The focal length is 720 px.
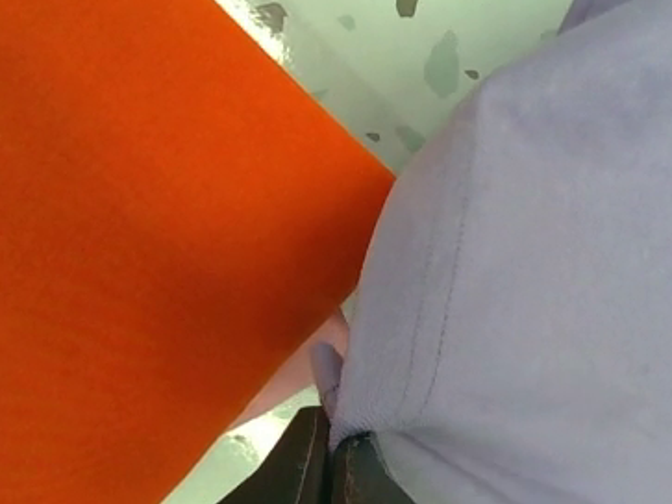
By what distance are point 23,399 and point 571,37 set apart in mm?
190

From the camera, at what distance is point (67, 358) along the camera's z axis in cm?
18.1

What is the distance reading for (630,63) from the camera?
0.766 feet

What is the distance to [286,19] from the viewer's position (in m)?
0.25

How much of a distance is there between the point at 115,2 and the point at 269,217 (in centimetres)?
6.2

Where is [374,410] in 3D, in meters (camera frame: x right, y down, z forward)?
(0.009, 0.035, 0.159)

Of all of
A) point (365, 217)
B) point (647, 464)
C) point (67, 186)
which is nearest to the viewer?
point (67, 186)

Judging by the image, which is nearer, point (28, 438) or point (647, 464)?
point (28, 438)

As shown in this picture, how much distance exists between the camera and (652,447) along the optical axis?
0.26 meters

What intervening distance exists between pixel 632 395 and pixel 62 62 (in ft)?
0.69

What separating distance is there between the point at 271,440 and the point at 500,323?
10.3cm

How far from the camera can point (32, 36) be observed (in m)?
0.17

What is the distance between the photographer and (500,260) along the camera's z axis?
225mm

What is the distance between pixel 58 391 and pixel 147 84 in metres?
0.08

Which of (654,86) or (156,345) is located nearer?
(156,345)

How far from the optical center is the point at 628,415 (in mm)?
252

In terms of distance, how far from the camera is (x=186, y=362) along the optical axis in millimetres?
189

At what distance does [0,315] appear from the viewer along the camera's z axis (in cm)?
17.6

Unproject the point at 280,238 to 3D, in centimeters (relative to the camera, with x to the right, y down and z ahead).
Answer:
(-1.5, -0.3, 19.3)

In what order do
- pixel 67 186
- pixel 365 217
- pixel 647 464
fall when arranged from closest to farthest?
pixel 67 186 < pixel 365 217 < pixel 647 464

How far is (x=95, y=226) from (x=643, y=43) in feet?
0.59

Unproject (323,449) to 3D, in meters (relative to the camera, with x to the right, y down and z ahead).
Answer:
(-0.002, 0.032, 0.116)
